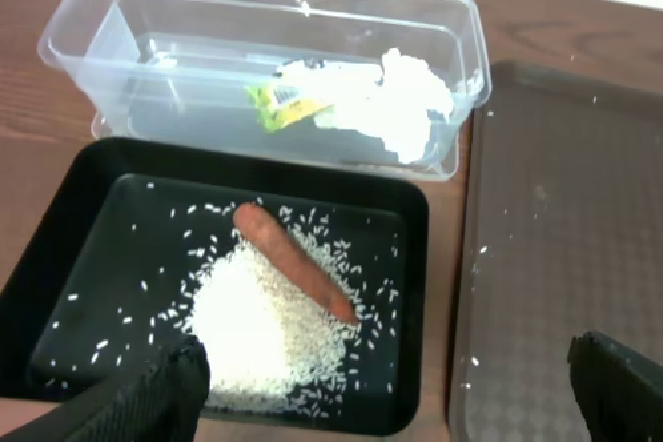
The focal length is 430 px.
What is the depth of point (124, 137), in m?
0.331
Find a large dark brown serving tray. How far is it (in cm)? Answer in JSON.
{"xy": [597, 229], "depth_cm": 40.0}
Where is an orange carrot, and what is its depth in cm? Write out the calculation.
Position in the image: (292, 257)
Opposite edges: (238, 207), (355, 324)
Apparent size = √((355 − 238)² + (324 − 207)²) = 165 px
True size ≈ 12.4 cm
Distance from the camera = focal length × true size ÷ apparent size = 430 × 12.4 ÷ 165 = 32.3 cm
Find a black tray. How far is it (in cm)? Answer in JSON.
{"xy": [117, 183], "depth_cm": 35.4}
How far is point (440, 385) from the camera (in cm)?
31.6
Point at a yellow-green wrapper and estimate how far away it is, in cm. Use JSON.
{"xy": [274, 100], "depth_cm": 32.4}
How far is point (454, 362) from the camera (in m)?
0.321
